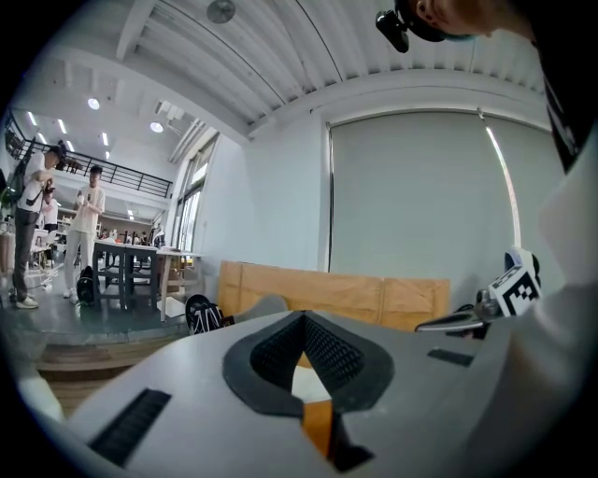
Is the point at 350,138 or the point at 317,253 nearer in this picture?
the point at 317,253

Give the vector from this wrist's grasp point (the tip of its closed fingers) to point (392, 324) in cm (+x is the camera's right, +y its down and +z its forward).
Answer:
(54.3, 45.6, 56.1)

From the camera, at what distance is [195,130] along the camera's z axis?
335.1cm

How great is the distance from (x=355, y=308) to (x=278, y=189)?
1178mm

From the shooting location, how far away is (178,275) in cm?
134.9

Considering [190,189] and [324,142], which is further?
[190,189]

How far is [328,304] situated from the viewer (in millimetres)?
881

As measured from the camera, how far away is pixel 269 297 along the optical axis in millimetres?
1044

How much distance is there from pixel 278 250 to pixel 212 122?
178.1 cm

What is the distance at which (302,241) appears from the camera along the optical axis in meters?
1.090

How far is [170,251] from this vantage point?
116.4 cm

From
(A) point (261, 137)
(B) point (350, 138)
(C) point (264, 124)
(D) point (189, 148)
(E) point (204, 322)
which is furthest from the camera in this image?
(D) point (189, 148)

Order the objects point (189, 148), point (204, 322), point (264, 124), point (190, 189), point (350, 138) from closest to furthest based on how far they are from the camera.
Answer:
point (204, 322)
point (350, 138)
point (264, 124)
point (190, 189)
point (189, 148)

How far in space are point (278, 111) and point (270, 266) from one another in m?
1.806

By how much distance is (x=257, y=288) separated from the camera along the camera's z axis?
46.49 inches

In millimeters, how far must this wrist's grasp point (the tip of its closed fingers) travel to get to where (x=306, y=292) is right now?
920

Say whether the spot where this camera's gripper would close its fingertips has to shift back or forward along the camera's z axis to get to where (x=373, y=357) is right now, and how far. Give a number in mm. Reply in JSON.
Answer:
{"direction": "back", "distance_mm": 56}

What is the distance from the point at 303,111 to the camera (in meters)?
1.271

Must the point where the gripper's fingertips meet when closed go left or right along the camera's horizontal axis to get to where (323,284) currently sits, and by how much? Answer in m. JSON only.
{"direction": "right", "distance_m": 0.152}

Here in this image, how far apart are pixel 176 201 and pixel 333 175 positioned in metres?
6.060

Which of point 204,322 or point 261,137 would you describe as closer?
point 204,322

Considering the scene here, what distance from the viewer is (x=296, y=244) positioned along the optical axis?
1111mm

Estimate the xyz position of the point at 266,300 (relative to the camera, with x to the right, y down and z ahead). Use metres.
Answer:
(-0.262, 0.482, 1.037)

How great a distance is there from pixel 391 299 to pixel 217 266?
1881 millimetres

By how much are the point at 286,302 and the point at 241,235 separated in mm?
876

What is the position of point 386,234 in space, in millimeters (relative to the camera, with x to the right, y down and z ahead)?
(655, -32, 970)

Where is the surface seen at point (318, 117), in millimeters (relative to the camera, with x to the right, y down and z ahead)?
(188, -1277, 1192)
